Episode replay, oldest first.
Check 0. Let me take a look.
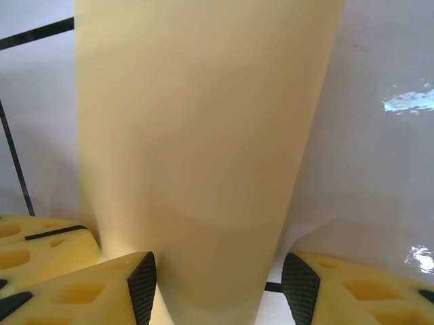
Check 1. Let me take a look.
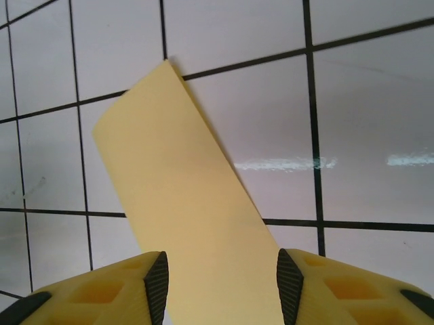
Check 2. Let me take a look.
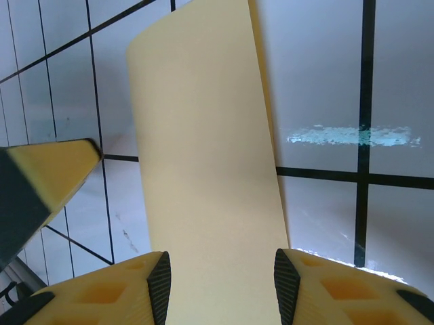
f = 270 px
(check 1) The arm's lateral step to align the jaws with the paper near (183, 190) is 2.7 centimeters left.
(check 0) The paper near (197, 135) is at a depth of 8.9 centimeters.
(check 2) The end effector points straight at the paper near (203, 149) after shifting 1.0 centimeters left and 1.3 centimeters up.
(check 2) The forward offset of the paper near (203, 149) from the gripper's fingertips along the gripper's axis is 7.1 centimeters.
